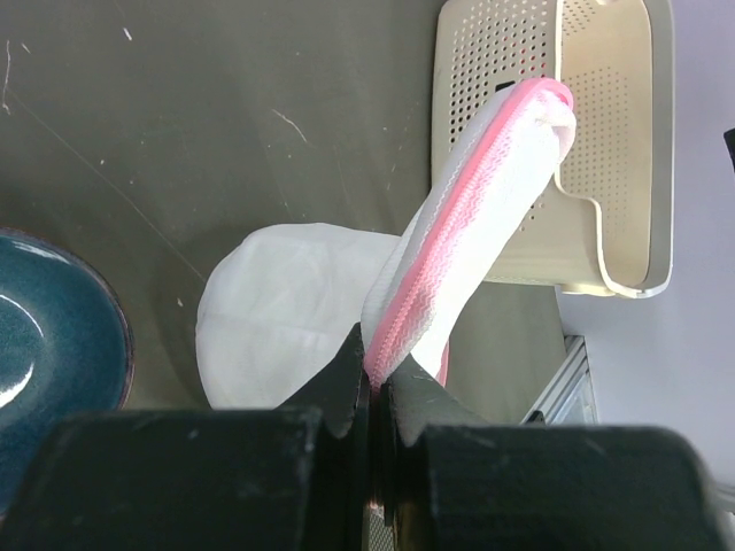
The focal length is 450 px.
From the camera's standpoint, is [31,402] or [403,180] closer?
[31,402]

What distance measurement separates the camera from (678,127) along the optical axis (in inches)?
24.93

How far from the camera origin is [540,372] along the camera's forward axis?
74.5 cm

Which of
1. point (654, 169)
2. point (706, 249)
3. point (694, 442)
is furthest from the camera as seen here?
point (694, 442)

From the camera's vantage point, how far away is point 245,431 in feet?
0.109

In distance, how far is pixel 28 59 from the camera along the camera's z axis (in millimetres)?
263

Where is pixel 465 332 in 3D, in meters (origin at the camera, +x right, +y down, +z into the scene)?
(0.121, 0.074, 0.589)

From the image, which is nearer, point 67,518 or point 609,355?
point 67,518

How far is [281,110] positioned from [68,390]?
26.5 centimetres

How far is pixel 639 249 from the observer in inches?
23.05

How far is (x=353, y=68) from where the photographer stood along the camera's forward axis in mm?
444

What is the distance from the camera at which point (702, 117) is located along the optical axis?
0.610 metres

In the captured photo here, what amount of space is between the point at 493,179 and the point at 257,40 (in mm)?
343

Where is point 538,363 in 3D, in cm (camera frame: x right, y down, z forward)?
(27.2, 14.4, 73.8)

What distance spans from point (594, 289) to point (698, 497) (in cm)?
47.1

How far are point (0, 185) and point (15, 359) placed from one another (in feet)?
0.330

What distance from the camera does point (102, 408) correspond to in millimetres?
243
